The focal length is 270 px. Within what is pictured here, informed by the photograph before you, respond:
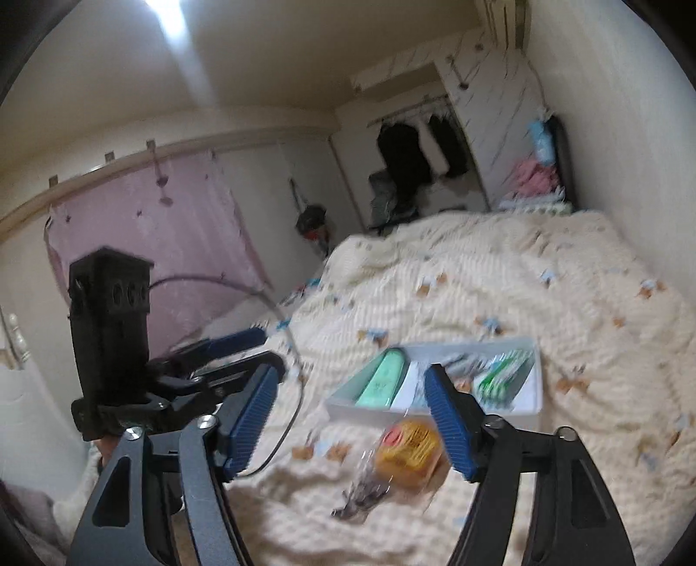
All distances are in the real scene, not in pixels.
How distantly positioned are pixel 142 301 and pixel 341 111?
3185 millimetres

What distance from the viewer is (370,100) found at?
2298 mm

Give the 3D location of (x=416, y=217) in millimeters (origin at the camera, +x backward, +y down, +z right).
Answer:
(-2570, -818, 662)

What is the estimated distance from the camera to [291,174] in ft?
7.600

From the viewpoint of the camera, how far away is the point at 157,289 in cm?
134.3

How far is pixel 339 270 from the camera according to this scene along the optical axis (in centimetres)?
112.9

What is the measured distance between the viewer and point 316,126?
92.95 inches

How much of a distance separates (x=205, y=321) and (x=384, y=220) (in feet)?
5.815

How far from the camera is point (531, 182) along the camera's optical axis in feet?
3.860

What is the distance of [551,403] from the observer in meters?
0.258

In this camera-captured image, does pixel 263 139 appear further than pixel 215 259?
Yes

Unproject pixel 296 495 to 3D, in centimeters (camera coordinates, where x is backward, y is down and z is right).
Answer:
(-21.6, 20.1, -5.6)

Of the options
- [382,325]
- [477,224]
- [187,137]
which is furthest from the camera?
[187,137]

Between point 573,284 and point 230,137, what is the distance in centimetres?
223.9

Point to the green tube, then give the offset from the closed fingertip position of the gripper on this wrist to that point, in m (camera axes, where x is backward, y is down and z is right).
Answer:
(383,376), offset (-0.282, 0.088, 0.051)

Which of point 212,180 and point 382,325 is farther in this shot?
point 212,180

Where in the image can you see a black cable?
(301, 390)

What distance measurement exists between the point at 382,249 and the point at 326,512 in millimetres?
1098

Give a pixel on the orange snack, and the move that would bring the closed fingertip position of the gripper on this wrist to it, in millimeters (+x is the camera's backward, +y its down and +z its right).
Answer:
(409,450), offset (-70, 93, 49)

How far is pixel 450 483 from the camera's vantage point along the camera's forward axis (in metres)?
0.186
